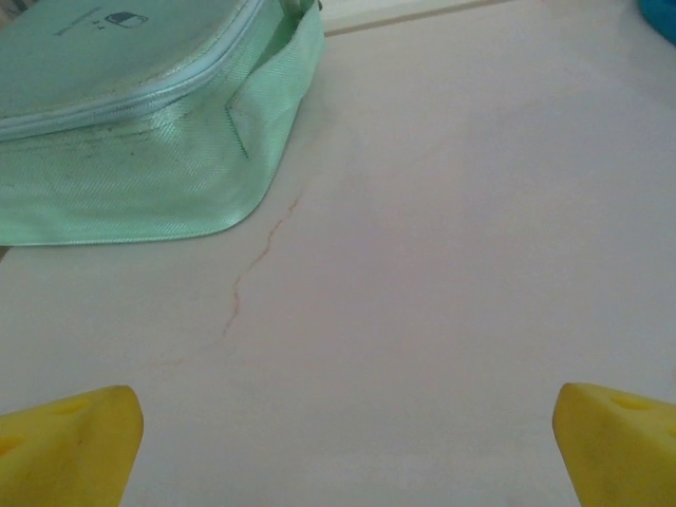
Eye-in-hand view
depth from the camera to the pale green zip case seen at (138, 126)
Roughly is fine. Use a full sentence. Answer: Seen from the camera, the pale green zip case seen at (138, 126) lies at a depth of 186 mm.
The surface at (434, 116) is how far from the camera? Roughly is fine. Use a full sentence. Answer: Relative to the camera, the surface at (434, 116) sits at a depth of 271 mm.
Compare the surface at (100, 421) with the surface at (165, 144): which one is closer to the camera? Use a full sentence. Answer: Between the surface at (100, 421) and the surface at (165, 144), the lens is nearest to the surface at (100, 421).
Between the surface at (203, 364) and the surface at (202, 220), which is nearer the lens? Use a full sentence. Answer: In the depth comparison of the surface at (202, 220) and the surface at (203, 364), the closer one is the surface at (203, 364).
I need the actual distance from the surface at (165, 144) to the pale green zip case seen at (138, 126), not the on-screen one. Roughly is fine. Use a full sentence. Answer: A string stretched from the surface at (165, 144) to the pale green zip case seen at (138, 126) would measure 14 mm.
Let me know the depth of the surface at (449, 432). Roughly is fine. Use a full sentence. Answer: Along the camera's viewing axis, the surface at (449, 432) is 147 mm out.
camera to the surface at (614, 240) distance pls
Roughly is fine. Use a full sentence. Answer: Seen from the camera, the surface at (614, 240) lies at a depth of 183 mm.
